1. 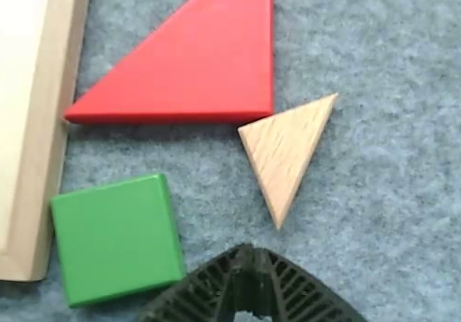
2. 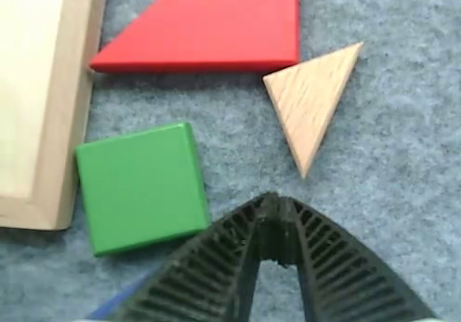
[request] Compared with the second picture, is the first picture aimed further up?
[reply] yes
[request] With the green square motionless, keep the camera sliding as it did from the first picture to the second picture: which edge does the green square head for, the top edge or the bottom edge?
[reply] the top edge
